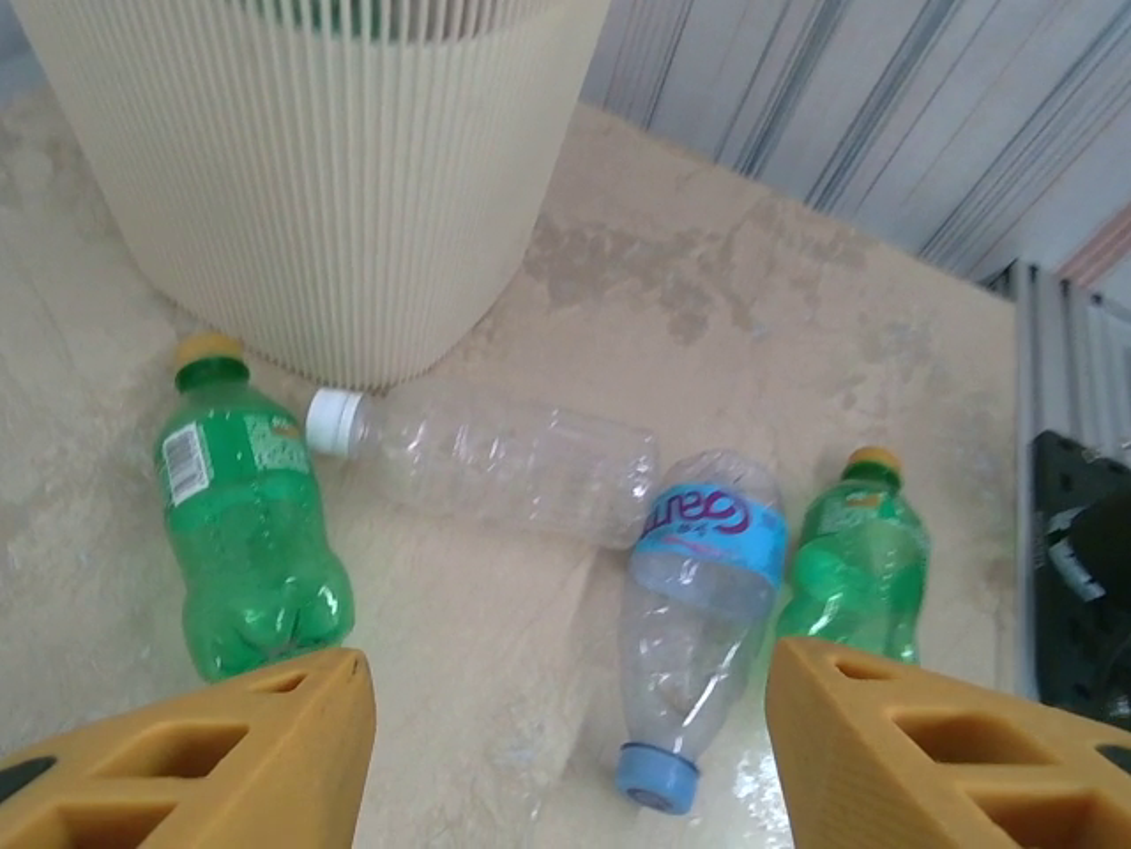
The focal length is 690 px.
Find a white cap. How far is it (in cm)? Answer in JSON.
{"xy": [331, 411], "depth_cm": 31.5}
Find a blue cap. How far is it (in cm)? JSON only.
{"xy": [658, 779], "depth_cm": 26.4}
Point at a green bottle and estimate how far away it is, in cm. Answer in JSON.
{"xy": [269, 600], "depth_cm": 25.2}
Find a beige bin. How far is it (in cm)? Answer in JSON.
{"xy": [324, 168], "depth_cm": 25.5}
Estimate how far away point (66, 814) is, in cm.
5.8
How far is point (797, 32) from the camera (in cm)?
55.8
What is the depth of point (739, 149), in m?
0.645
